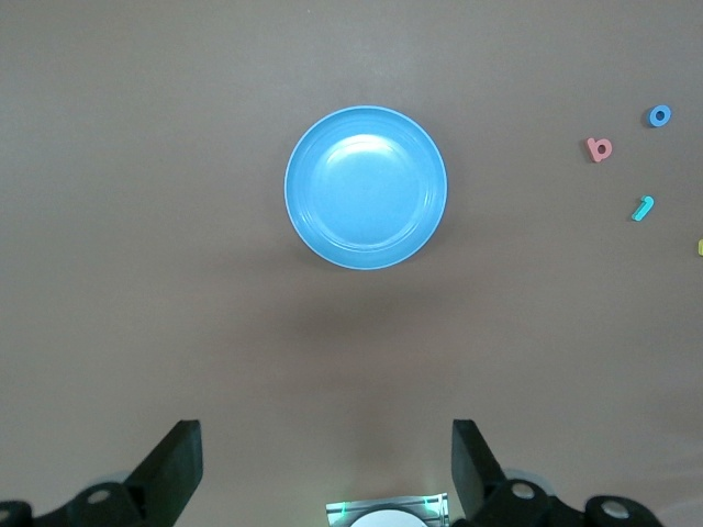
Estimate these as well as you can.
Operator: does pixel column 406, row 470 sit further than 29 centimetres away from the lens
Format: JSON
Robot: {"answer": true}
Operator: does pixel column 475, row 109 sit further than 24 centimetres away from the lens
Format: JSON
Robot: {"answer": true}
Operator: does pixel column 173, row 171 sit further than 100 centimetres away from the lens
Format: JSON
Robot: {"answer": false}
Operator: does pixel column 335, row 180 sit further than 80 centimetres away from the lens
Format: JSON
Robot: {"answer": false}
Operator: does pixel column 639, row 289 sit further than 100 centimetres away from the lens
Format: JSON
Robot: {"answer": false}
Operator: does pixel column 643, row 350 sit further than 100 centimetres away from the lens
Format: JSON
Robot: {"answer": false}
